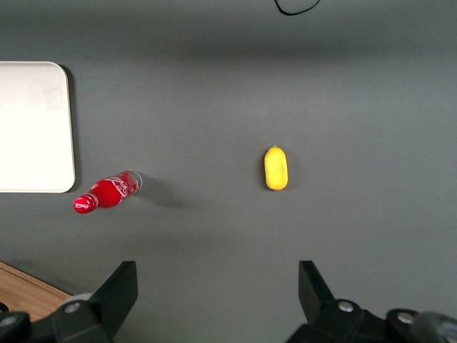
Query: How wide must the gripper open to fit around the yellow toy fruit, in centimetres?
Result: 4.1 centimetres.
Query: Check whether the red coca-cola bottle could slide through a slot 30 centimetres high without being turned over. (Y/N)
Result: Y.
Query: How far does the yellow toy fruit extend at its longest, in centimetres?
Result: 8.6 centimetres.
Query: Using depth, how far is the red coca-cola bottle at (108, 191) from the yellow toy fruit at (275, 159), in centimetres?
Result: 30.4 centimetres.
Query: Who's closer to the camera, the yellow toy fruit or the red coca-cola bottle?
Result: The red coca-cola bottle.
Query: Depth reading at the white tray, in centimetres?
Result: 58.0 centimetres.
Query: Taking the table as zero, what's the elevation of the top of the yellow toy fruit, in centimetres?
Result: 5.0 centimetres.
